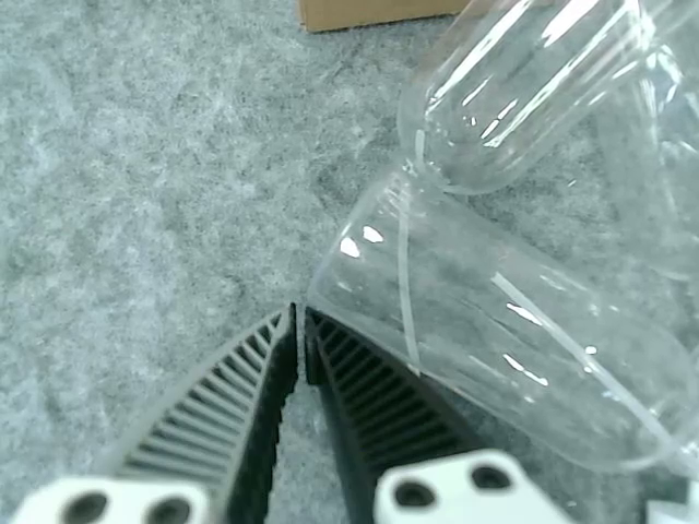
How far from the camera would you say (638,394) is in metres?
0.131

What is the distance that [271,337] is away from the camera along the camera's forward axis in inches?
4.79

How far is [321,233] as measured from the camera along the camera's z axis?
0.517 feet

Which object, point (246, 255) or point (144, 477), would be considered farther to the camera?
point (246, 255)

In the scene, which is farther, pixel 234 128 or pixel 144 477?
pixel 234 128

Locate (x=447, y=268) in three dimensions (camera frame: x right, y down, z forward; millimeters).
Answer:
(29, 0, 144)

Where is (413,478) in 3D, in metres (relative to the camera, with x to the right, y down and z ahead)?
(0.009, 0.031, 0.072)

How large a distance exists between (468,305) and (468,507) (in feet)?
0.261

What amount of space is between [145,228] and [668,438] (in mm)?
165

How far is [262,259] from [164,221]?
0.117 ft

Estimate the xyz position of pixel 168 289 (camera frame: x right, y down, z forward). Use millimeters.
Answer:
(-58, 7, 159)

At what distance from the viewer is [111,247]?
6.40 inches

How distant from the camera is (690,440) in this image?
0.425 ft

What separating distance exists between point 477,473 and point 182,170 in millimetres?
132

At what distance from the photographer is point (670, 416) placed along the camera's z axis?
0.427ft

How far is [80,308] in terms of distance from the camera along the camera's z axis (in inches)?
6.31

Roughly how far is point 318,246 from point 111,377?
0.253ft

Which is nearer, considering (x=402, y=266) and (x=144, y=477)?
(x=144, y=477)

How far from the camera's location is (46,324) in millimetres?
160

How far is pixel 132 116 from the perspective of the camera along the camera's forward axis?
0.168 metres
